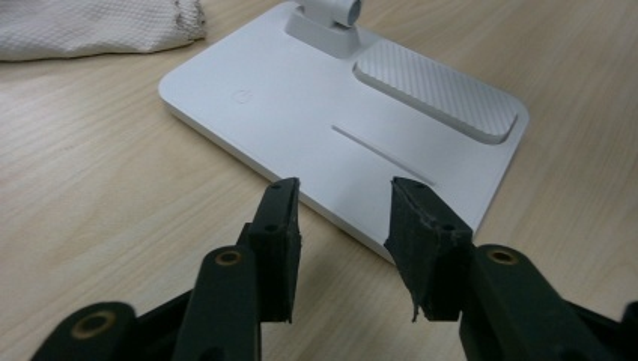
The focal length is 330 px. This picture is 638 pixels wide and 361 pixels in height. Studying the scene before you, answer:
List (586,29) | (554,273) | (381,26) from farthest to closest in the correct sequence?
(586,29), (381,26), (554,273)

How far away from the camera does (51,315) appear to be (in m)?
0.115

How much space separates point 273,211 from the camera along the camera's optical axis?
8.0 cm

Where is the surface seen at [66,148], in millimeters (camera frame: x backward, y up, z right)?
(-158, 16, -123)

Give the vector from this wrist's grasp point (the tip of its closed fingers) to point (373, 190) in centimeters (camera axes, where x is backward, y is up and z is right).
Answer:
(-2.6, 0.3, 1.4)

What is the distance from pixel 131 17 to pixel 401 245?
216mm

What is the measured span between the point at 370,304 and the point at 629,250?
129 millimetres

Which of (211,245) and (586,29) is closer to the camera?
(211,245)

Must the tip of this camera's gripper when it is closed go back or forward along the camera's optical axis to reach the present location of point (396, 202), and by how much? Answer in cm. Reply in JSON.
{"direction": "back", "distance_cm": 1.9}

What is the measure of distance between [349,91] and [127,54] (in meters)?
0.142

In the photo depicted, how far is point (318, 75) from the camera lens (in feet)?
0.592

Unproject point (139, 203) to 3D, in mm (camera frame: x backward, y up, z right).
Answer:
(-144, -10, -79)

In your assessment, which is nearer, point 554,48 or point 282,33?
point 282,33

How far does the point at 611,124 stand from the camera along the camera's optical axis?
0.207m

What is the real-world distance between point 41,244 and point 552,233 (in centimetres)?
22.4

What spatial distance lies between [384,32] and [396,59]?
0.072 metres

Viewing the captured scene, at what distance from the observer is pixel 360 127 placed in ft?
0.529

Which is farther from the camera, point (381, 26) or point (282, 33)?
point (381, 26)

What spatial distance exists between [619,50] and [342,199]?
0.285 m

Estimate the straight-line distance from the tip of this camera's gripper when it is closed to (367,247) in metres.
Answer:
0.037

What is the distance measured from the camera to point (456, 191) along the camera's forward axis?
0.470 feet

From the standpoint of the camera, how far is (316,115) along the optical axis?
16.4cm

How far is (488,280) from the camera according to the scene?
0.061 metres

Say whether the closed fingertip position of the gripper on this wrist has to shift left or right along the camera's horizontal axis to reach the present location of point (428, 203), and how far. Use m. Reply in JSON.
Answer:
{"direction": "right", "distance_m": 0.018}

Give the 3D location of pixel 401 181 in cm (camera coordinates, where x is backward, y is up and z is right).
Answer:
(-9.6, 0.0, 2.4)

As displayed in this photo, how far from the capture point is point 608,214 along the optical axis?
0.538ft

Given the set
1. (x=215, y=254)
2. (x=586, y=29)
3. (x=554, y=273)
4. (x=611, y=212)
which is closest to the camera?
(x=215, y=254)
